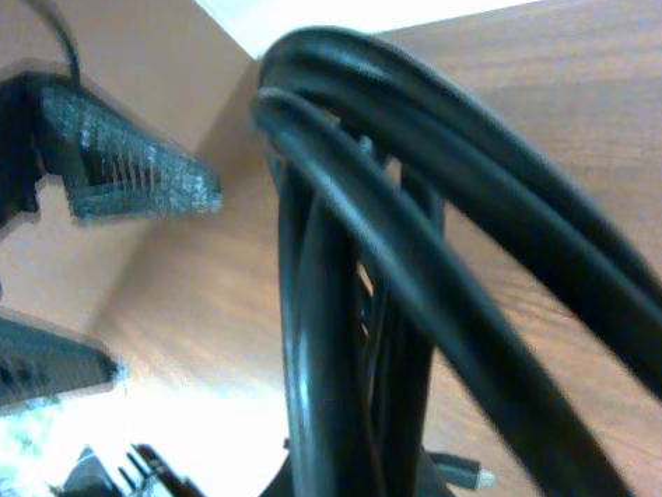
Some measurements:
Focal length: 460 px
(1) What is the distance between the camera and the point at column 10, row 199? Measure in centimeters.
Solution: 19 centimeters
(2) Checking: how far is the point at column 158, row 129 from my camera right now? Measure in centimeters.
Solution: 94 centimeters
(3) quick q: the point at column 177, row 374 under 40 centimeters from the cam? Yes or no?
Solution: no
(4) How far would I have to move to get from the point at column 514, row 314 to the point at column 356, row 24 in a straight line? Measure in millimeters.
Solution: 610 millimeters
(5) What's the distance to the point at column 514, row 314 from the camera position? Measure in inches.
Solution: 16 inches
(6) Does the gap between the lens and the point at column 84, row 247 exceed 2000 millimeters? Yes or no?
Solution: no
